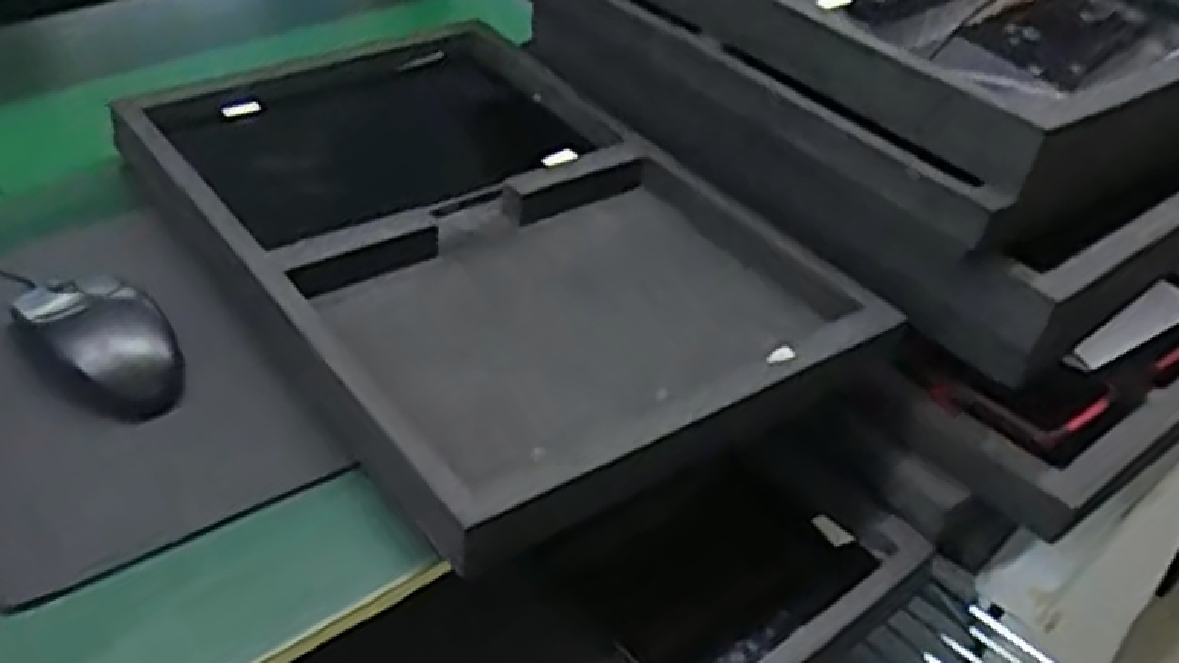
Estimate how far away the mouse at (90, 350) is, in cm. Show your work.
Edge pixels: (32, 287), (173, 406)
Physical size ≈ 9.6 cm
Size in the image = √((173 − 32)² + (406 − 287)²) = 185 px
Focal length ≈ 1160 px
Distance = focal length × physical size ÷ size in the image = 1160 × 9.6 ÷ 185 = 60.2 cm
